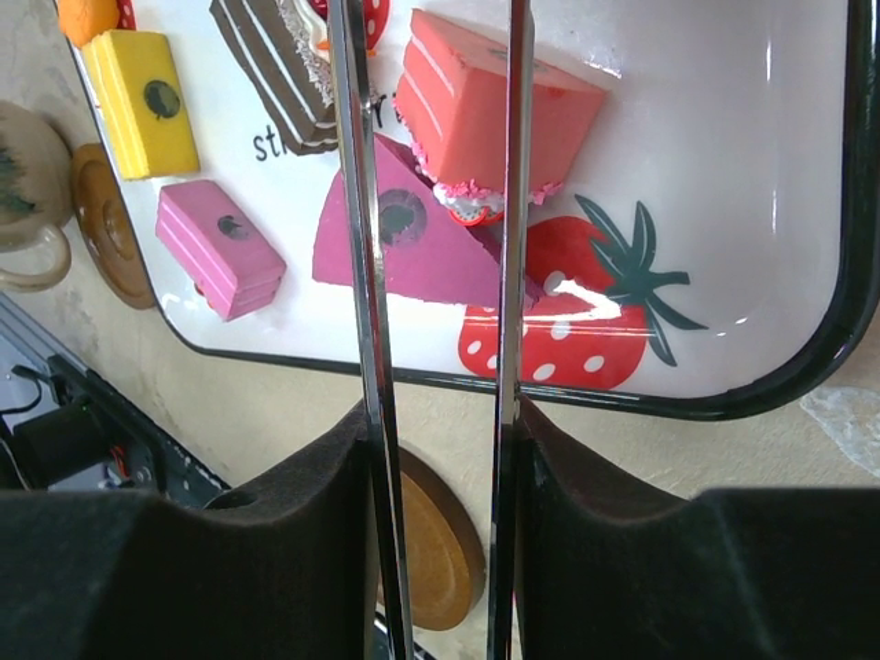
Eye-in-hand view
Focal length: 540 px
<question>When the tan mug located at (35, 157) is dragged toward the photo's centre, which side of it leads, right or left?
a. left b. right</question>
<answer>b</answer>
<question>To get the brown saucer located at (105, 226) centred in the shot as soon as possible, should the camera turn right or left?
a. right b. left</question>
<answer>b</answer>
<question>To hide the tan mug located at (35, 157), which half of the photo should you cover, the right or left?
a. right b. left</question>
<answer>b</answer>
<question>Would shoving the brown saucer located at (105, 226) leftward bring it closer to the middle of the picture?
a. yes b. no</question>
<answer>b</answer>
